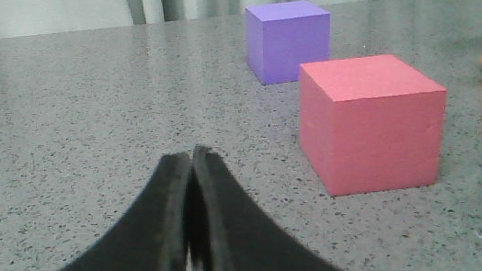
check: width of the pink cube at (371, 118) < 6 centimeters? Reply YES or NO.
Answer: NO
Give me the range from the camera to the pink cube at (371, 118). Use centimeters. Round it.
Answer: Around 23 centimeters.
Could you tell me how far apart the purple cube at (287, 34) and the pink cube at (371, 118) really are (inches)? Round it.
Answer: Looks like 7 inches.
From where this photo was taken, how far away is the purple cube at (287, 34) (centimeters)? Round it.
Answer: 39 centimeters from the camera.
